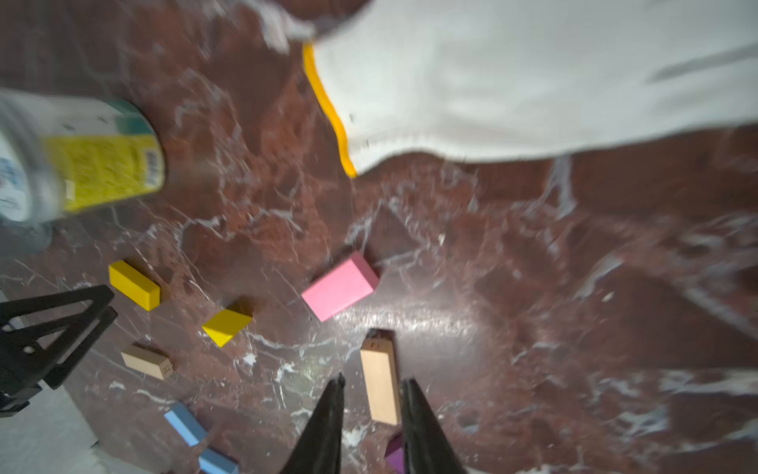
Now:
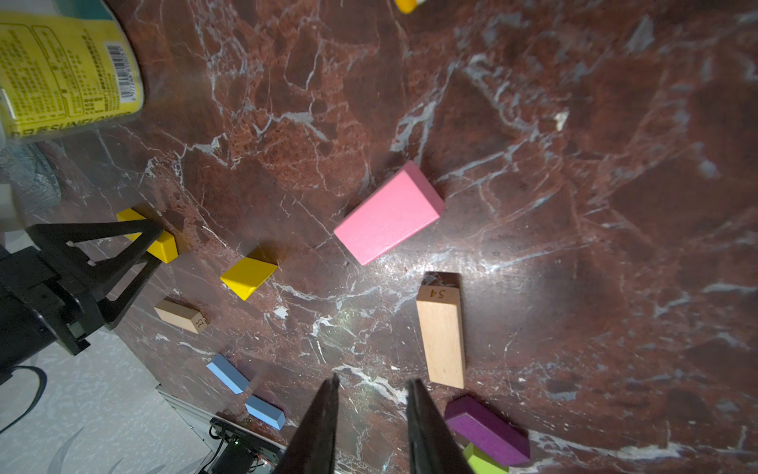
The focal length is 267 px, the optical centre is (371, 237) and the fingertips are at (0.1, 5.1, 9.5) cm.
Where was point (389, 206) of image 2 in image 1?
[342, 280]
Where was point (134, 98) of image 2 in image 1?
[156, 184]
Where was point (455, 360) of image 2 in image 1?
[390, 399]
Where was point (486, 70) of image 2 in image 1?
[399, 207]
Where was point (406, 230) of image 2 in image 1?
[353, 297]
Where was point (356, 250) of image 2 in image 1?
[317, 309]
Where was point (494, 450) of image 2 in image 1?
out of view
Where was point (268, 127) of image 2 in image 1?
[259, 217]
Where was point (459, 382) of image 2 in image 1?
[394, 419]
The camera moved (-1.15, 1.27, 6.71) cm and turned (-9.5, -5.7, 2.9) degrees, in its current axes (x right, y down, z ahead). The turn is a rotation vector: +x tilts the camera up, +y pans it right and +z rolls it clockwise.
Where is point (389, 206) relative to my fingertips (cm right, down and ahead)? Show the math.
In image 1: (342, 280)
Lens distortion: small, but non-square pixels can throw off triangulation
Depth by eye ≈ 14.1 cm
Right of the camera = (x - centre x) * depth / focal length = (389 - 371) * 14.1 / 267 = 1.0 cm
Down from the camera = (y - centre y) * depth / focal length = (206 - 237) * 14.1 / 267 = -1.6 cm
From the fingertips = (right, down, depth) - fingertips = (1.0, -1.6, 14.1) - (0.1, 5.1, 9.5) = (0.9, -6.7, 4.6) cm
Would closing now pinch that exact spot? no
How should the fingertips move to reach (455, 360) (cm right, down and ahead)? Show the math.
In image 1: (390, 399)
Lens distortion: small
Without the rotation = (390, 399) rotated by (9.5, 5.7, -2.9) degrees = (421, 343)
Disparity in x = 421 - 455 = -34 px
Pixels from centre = 421 - 371 = 50 px
Depth = (focal length * move right - pixels from centre * move ahead) / disparity = (267 * (-1.15) - 50 * 6.71) / (-34) = (-307.05 - 335.5) / (-34) = -642.55 / (-34) = 18.9 cm
Right of the camera ≈ 6.0 cm
Down from the camera ≈ 8.1 cm
From the fingertips = (right, down, depth) - fingertips = (6.0, 8.1, 18.9) - (0.1, 5.1, 9.5) = (5.9, 3.0, 9.4) cm
Would closing now pinch that exact spot? no
